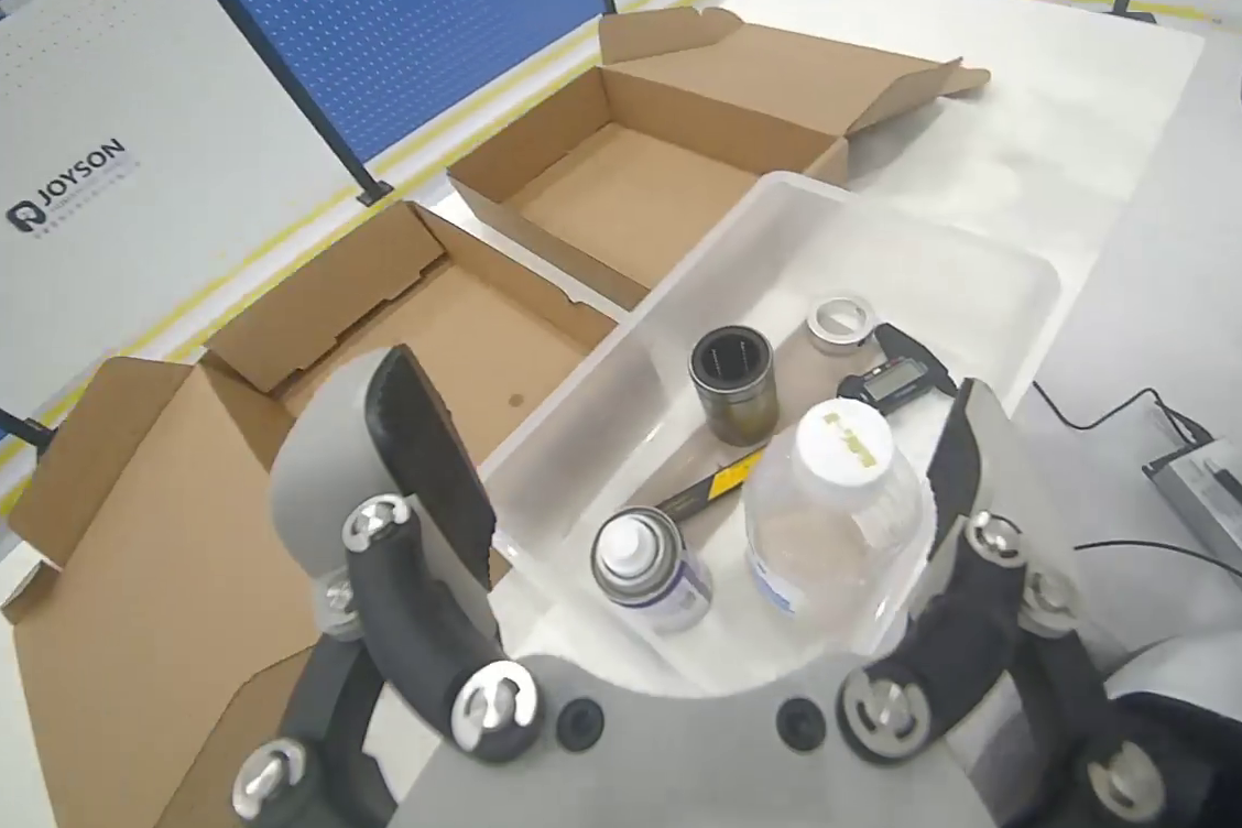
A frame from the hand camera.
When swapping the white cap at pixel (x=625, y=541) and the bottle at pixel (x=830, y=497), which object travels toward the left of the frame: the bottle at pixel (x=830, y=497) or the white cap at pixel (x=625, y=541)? the bottle
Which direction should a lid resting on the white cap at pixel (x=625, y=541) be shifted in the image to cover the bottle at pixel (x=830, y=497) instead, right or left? right
